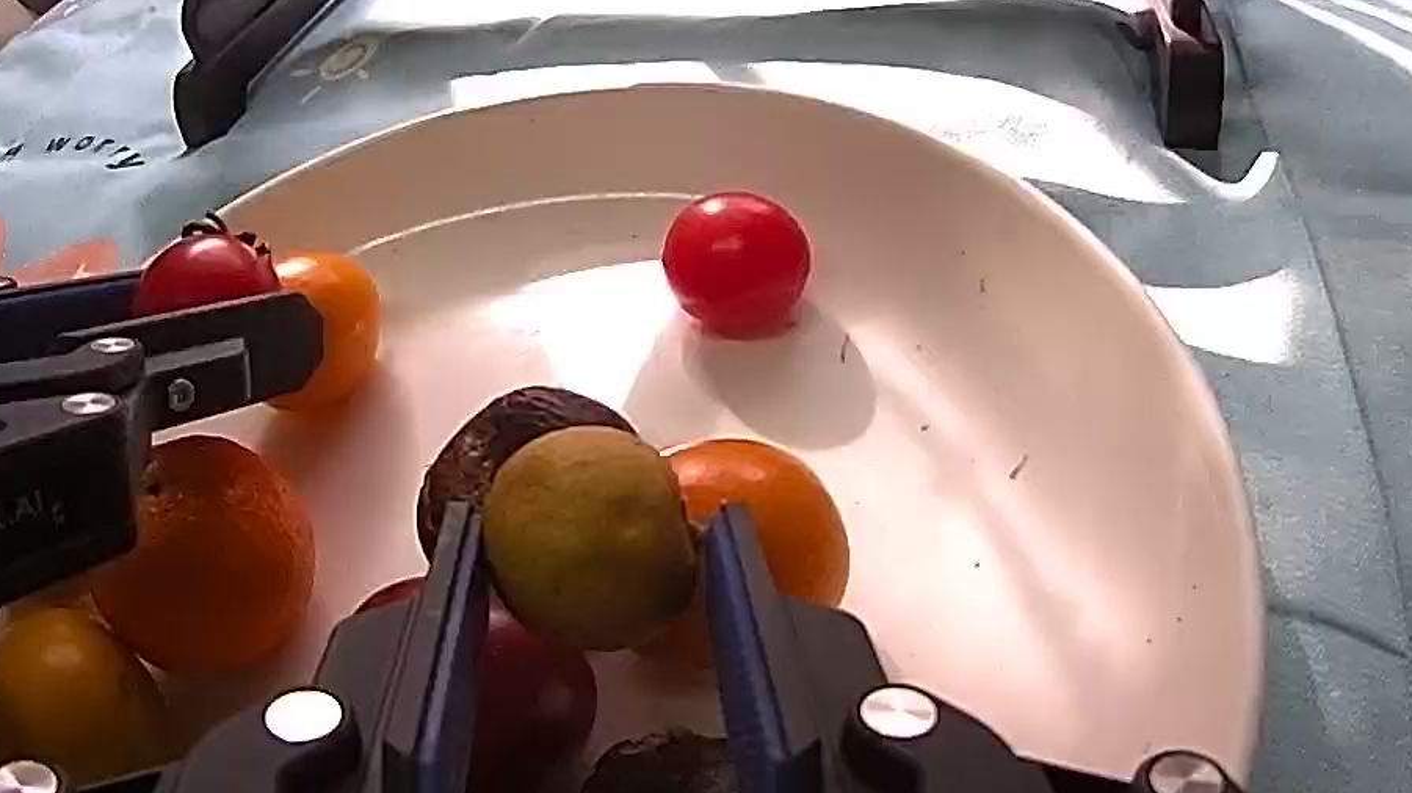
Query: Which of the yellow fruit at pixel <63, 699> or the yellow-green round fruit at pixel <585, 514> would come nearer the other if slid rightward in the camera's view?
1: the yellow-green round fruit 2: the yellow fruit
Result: 2
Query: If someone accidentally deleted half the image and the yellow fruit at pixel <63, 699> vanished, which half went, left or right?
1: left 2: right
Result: 1
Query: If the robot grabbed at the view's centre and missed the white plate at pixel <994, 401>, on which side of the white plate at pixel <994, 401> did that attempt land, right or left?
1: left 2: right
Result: 1
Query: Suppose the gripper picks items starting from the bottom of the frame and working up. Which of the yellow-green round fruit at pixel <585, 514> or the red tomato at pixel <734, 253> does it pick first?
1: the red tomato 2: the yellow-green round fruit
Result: 2
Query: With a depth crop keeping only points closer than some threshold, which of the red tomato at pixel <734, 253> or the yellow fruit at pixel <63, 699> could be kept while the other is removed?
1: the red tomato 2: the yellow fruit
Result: 2
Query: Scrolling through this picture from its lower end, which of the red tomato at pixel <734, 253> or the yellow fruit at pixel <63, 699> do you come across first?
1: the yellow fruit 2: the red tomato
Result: 1
